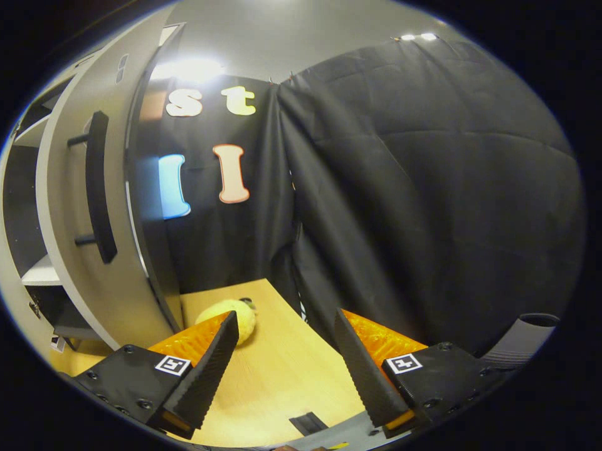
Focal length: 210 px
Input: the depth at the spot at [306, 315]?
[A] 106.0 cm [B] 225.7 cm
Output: [A]
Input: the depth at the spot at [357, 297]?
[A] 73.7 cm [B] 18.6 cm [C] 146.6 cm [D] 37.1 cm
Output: [A]
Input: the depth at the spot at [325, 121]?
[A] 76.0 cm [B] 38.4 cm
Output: [A]
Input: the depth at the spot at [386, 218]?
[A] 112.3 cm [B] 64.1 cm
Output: [B]
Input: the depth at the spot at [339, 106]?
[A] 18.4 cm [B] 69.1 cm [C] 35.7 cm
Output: [B]
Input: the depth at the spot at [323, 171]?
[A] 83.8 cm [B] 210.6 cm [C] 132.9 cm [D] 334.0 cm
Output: [A]
